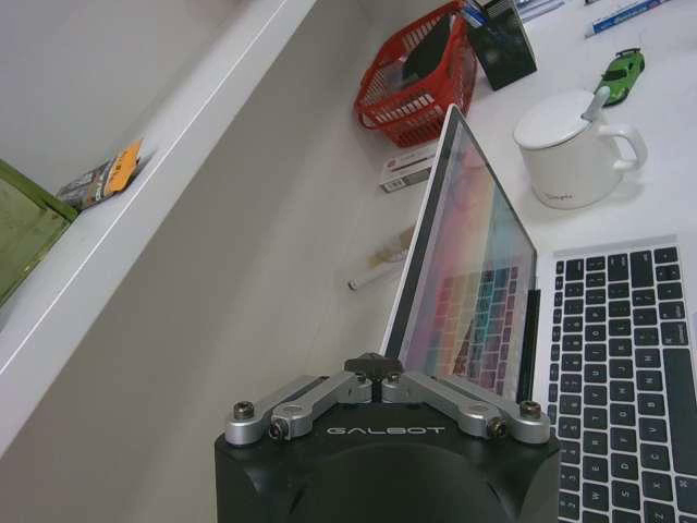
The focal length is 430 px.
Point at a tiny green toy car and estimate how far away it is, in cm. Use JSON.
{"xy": [621, 75], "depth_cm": 53.3}
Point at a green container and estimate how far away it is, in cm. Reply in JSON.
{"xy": [35, 218], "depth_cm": 26.4}
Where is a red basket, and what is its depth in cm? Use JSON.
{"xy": [410, 114], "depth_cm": 68.9}
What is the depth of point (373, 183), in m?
0.773
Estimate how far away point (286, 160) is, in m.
0.621
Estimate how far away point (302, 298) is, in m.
0.612
